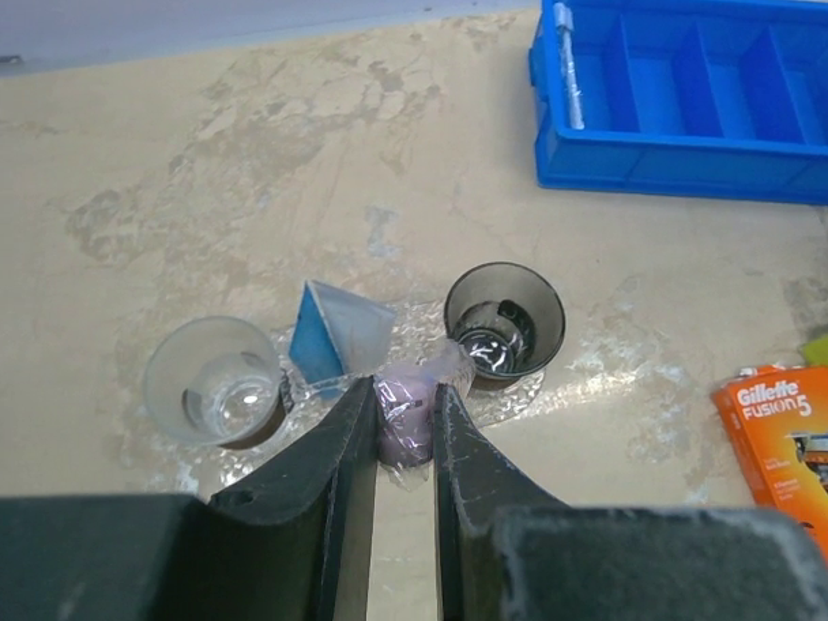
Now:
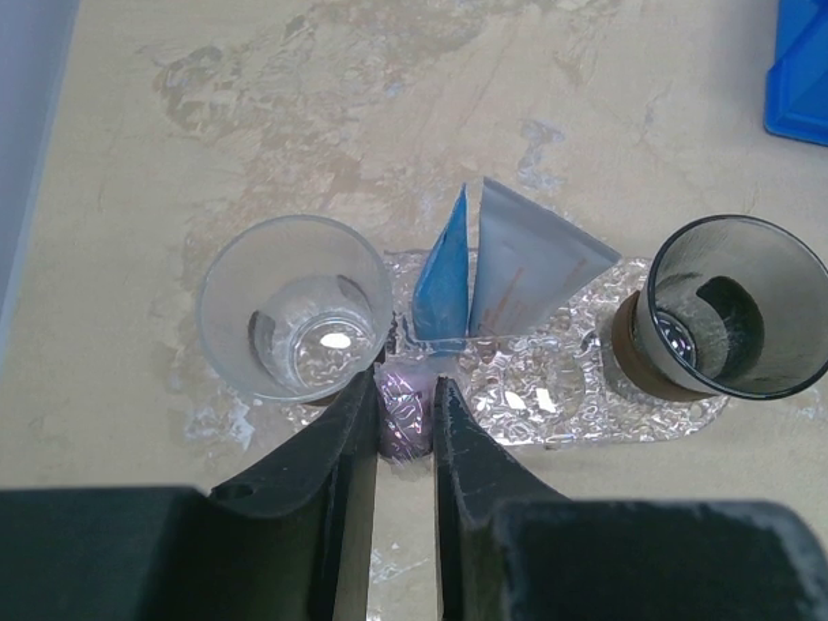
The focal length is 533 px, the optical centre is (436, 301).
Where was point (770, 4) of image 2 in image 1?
[529, 94]
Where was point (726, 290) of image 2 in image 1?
[511, 307]
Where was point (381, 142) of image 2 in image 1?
[261, 243]
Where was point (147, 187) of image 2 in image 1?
[75, 312]
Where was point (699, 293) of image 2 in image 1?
[499, 312]
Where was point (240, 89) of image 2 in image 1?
[139, 220]
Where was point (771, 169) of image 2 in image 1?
[547, 212]
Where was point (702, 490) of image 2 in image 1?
[535, 449]
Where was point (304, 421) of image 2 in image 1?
[237, 466]
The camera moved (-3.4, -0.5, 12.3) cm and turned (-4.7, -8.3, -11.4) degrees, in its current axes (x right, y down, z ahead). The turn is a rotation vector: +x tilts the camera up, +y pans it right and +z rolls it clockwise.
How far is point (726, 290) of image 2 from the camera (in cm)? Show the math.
Match in image 1: (511, 307)
Lens distortion: small
Corrected for the turn = (511, 307) rotated by (4.7, 8.3, 11.4) degrees = (593, 286)
Disparity in x = 593 - 726 = -133 px
Pixels from centre = 593 - 436 = 157 px
Depth = (focal length · move right - pixels from centre · move ahead) / disparity = (533 · (-3.4) - 157 · 12.3) / (-133) = (-1812.2 - 1931.1) / (-133) = -3743.3 / (-133) = 28.1 cm
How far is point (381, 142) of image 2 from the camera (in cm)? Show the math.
Match in image 1: (261, 243)
Lens distortion: small
Corrected for the turn = (261, 243) rotated by (4.7, 8.3, 11.4) degrees = (360, 176)
Disparity in y = 176 - 142 = 34 px
Pixels from centre = 176 - 301 = -125 px
Depth = (focal length · move down - pixels from centre · move ahead) / disparity = (533 · (-0.5) - (-125) · 12.3) / 34 = (-266.5 - (-1537.5)) / 34 = 1271 / 34 = 37.4 cm
